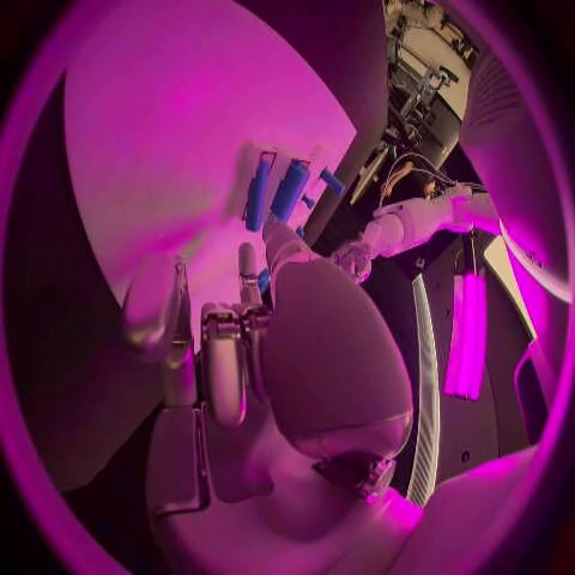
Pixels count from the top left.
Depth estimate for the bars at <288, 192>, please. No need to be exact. Roughly 14 centimetres
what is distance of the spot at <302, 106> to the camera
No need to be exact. Roughly 11 centimetres
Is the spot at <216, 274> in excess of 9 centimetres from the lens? Yes
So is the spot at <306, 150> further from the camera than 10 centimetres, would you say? Yes
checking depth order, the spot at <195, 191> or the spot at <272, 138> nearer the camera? The spot at <195, 191>
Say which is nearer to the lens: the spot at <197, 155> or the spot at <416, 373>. The spot at <197, 155>
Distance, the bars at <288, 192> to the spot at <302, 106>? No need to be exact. Roughly 7 centimetres
